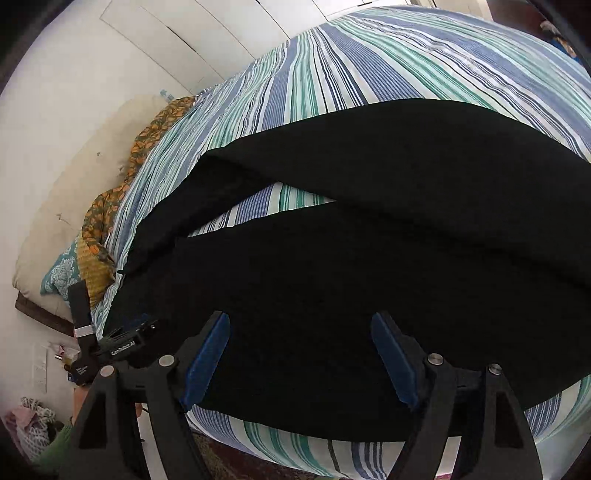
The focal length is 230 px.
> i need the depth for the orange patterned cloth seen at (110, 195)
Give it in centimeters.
Roughly 78.4 cm.
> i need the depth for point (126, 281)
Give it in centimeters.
Roughly 42.0 cm.
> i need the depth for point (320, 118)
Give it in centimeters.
Roughly 23.5 cm.
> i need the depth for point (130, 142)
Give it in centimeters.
Roughly 103.7 cm.
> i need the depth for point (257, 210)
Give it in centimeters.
Roughly 24.2 cm.
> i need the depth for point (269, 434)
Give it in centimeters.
Roughly 12.1 cm.
